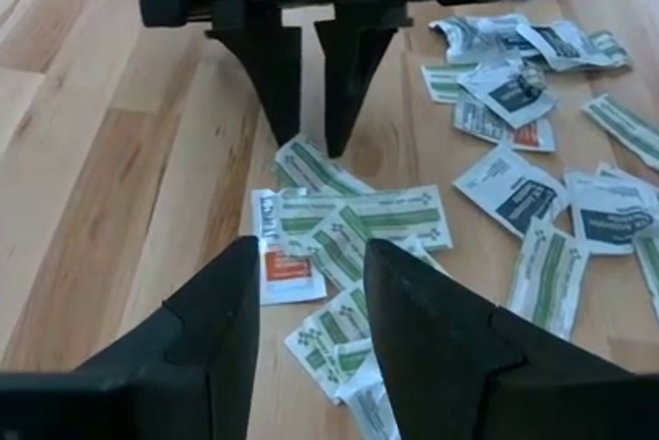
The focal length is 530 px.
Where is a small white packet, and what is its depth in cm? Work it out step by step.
Position in the image: (507, 185)
Edge pixels: (477, 163), (553, 220)
Size in the image = sqrt((553 - 477)^2 + (220 - 163)^2) = 95 px
Actual size: about 5.0 cm
Depth = focal length * actual size / size in the image = 530 * 5.0 / 95 = 27.9 cm
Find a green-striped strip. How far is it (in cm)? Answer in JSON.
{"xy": [653, 262], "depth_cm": 27.4}
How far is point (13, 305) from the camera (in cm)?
23.2
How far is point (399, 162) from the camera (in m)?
0.303
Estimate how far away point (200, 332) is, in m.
0.066
